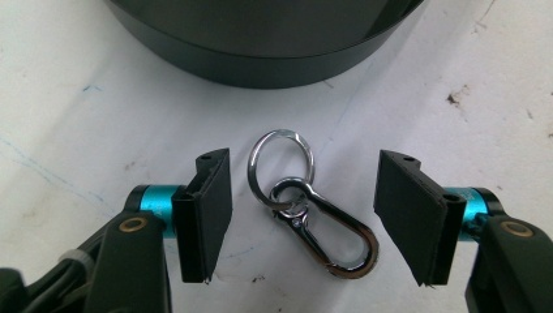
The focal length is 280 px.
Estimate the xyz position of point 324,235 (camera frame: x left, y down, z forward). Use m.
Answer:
(-0.019, 0.032, 0.114)

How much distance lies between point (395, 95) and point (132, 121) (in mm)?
111

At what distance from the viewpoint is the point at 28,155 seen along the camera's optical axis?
106 millimetres

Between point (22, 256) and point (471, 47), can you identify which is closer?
point (22, 256)

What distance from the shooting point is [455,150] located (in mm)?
124

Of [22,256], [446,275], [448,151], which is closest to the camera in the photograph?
[446,275]

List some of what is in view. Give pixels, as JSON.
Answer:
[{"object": "keyring", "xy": [307, 209]}]

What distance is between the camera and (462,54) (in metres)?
0.130

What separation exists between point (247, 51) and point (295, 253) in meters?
0.085

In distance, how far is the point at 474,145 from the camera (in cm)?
12.6

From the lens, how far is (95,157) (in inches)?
4.26

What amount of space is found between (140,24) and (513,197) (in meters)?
0.164

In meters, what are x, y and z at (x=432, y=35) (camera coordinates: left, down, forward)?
(-0.072, -0.056, 0.130)

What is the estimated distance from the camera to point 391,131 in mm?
122

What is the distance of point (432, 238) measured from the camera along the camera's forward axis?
0.066 metres

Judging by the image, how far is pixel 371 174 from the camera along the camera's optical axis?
4.69 inches

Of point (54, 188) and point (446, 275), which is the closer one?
point (446, 275)

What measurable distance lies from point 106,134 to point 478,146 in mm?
157
